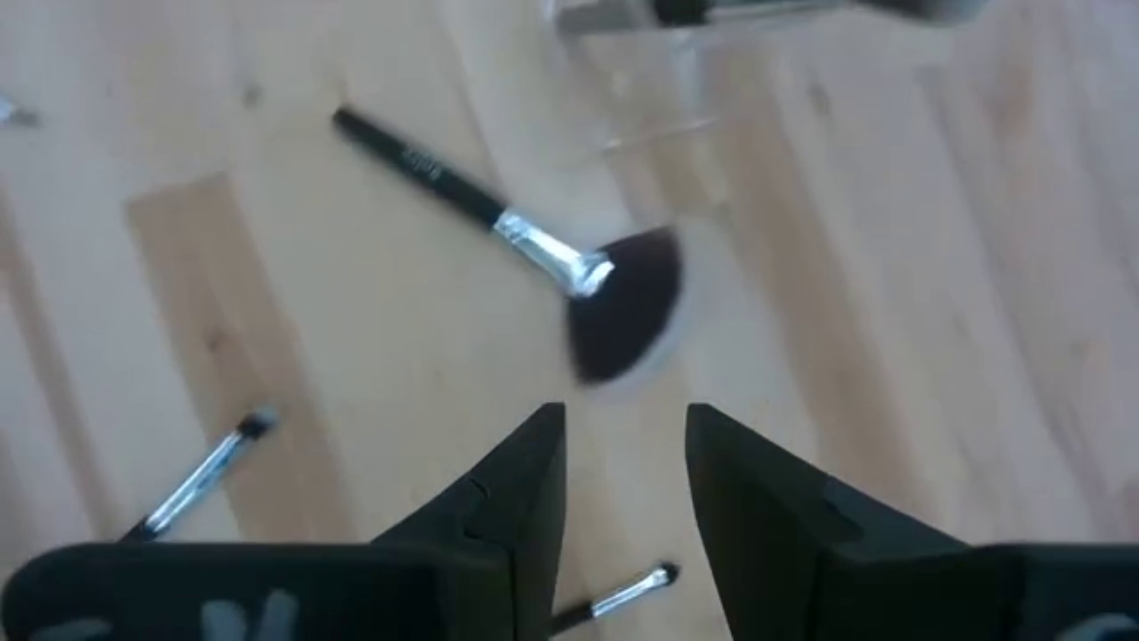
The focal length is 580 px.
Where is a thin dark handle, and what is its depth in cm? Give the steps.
Pixel: (420, 168)
Opposite edges: (337, 113), (497, 216)
Apparent size = sqrt((497 - 337)^2 + (216 - 113)^2) = 190 px
Real size ≈ 7.0 cm
Depth = focal length * real size / apparent size = 580 * 7.0 / 190 = 21.4 cm
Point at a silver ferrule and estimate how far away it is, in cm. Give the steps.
Pixel: (579, 269)
Opposite edges: (494, 229), (603, 282)
Apparent size = sqrt((603 - 494)^2 + (282 - 229)^2) = 121 px
Real size ≈ 4.8 cm
Depth = focal length * real size / apparent size = 580 * 4.8 / 121 = 23.0 cm
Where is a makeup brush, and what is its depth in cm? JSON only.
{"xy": [618, 282], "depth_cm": 23.4}
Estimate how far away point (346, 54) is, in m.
0.222
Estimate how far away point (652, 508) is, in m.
0.232
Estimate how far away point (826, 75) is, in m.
0.254
